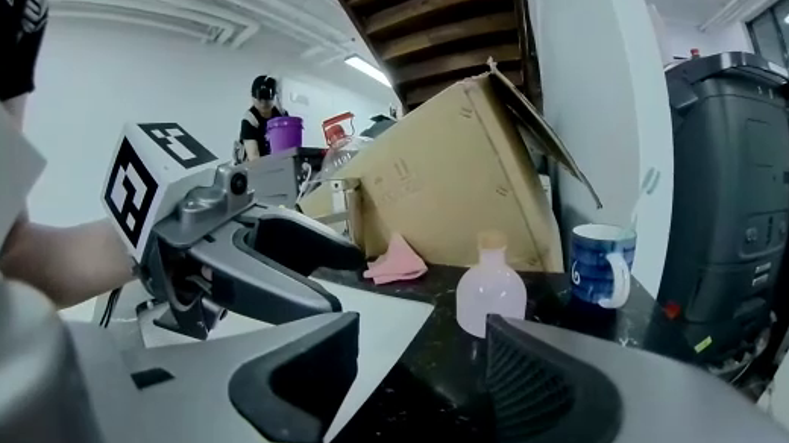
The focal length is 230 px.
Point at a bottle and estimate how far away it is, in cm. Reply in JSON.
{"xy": [490, 287], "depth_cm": 21.6}
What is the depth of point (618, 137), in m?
0.513
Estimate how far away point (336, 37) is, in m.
2.316
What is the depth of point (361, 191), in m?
0.452
